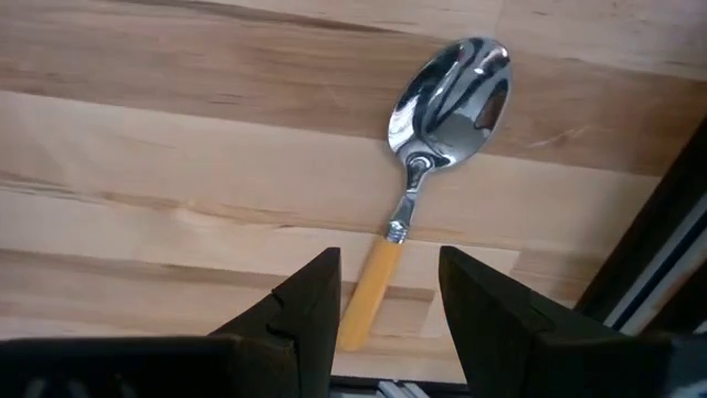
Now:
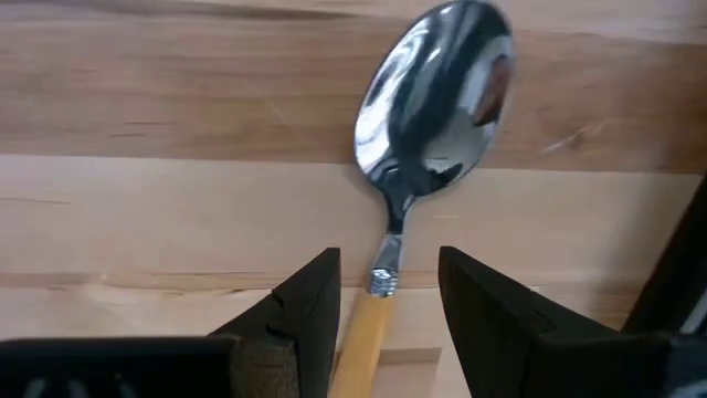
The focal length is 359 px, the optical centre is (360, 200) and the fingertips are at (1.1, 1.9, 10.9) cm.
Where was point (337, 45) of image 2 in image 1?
[385, 52]
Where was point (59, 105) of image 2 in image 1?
[176, 77]
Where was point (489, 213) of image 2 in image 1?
[485, 189]
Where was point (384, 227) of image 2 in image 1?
[402, 190]
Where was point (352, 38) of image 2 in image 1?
[398, 47]
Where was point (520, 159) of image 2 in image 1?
[514, 150]
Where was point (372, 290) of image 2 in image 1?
[388, 236]
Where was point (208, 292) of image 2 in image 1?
[264, 225]
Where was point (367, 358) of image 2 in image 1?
[376, 293]
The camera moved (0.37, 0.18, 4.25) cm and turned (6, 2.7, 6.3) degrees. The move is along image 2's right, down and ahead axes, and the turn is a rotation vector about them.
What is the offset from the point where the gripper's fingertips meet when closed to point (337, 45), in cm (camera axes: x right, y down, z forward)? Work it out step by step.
In image 1: (385, 52)
Lens distortion: small
Corrected for the turn = (385, 52) rotated by (-6, -2.7, -6.3) degrees = (354, 94)
Shift in y = 94 - 45 = 49 px
Pixels from centre = 94 - 200 = -106 px
Depth = (focal length * move down - pixels from centre * move ahead) / shift = (359 * 0.18 - (-106) * 4.25) / 49 = (64.62 - (-450.5)) / 49 = 515.12 / 49 = 10.5 cm
Right of the camera = (x - centre x) * depth / focal length = (337 - 360) * 10.5 / 359 = -0.7 cm
Down from the camera = (y - centre y) * depth / focal length = (45 - 200) * 10.5 / 359 = -4.5 cm
From the fingertips = (right, down, depth) - fingertips = (-0.7, -4.5, 10.5) - (1.1, 1.9, 10.9) = (-1.8, -6.4, -0.4) cm
Would closing now pinch that exact spot? no
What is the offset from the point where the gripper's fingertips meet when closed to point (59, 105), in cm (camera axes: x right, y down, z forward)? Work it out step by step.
In image 1: (176, 77)
Lens distortion: small
Corrected for the turn = (176, 77) rotated by (-6, -2.7, -6.3) degrees = (149, 137)
Shift in x = 149 - 59 = 90 px
Pixels from centre = 149 - 360 = -211 px
Depth = (focal length * move right - pixels from centre * move ahead) / shift = (359 * 0.37 - (-211) * 4.25) / 90 = (132.83 - (-896.75)) / 90 = 1029.58 / 90 = 11.4 cm
Right of the camera = (x - centre x) * depth / focal length = (59 - 360) * 11.4 / 359 = -9.6 cm
Down from the camera = (y - centre y) * depth / focal length = (105 - 200) * 11.4 / 359 = -3.0 cm
From the fingertips = (right, down, depth) - fingertips = (-9.6, -3.0, 11.4) - (1.1, 1.9, 10.9) = (-10.7, -4.9, 0.5) cm
Would closing now pinch that exact spot? no
